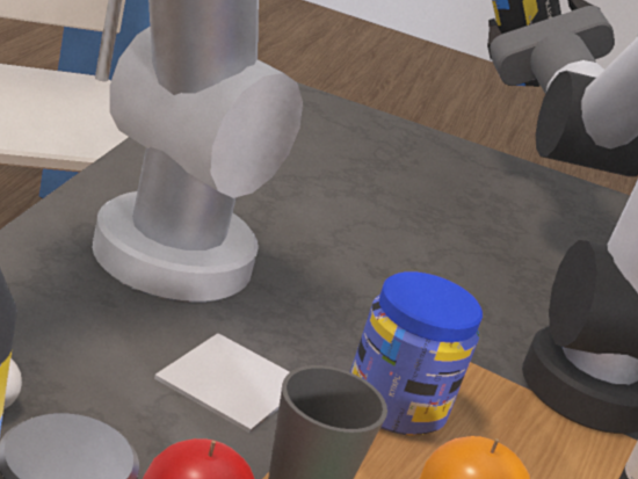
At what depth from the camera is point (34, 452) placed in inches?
25.30

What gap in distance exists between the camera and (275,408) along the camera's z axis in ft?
2.621

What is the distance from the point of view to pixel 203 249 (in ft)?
3.008

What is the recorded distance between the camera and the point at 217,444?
64.9 centimetres

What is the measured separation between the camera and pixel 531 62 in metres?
1.231

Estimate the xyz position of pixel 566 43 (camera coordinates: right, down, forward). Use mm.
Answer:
(268, -212, 1197)

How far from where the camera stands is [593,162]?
3.647ft

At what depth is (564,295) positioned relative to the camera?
90.9 cm

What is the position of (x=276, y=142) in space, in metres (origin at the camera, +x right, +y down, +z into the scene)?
(-0.035, -0.079, 0.893)

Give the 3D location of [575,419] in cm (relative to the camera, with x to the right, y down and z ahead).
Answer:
(20.9, 14.6, 88.9)

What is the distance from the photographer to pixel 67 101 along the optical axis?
214.7cm

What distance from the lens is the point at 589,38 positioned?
123.2 cm

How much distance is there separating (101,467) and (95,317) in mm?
222

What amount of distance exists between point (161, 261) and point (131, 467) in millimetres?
260
